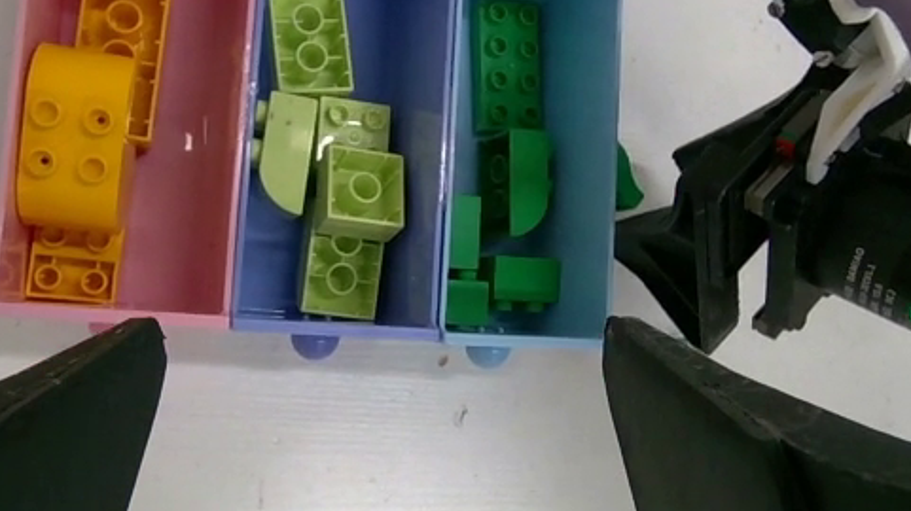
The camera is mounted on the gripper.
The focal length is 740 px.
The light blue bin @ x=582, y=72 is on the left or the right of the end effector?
right
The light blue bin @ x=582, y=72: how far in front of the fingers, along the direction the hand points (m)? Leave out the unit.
0.186
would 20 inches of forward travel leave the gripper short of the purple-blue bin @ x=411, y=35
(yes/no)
No
